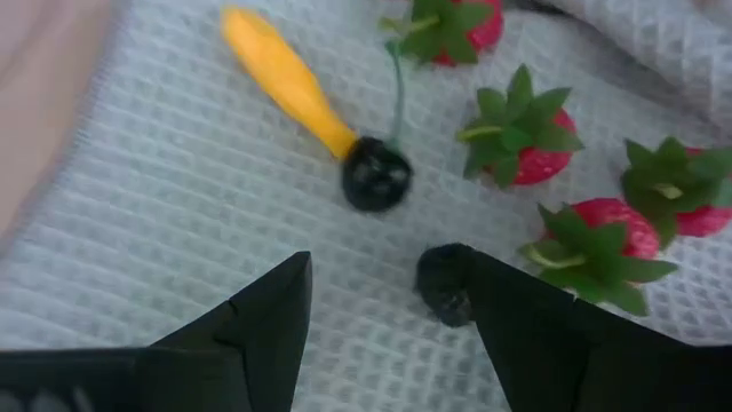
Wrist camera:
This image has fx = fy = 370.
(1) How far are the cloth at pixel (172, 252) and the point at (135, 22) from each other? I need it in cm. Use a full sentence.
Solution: The Euclidean distance from the cloth at pixel (172, 252) to the point at (135, 22) measures 7.8 cm.
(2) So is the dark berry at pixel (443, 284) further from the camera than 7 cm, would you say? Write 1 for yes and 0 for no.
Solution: 1
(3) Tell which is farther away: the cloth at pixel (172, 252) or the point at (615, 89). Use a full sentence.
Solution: Depth comparison of the cloth at pixel (172, 252) and the point at (615, 89): the farther is the point at (615, 89).
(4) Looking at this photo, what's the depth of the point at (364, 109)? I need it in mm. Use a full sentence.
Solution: In camera coordinates, the point at (364, 109) has a depth of 137 mm.
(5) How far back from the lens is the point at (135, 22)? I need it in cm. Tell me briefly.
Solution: The depth of the point at (135, 22) is 12.3 cm.
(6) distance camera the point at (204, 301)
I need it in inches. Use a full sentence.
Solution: The distance between the lens and the point at (204, 301) is 4.7 in.
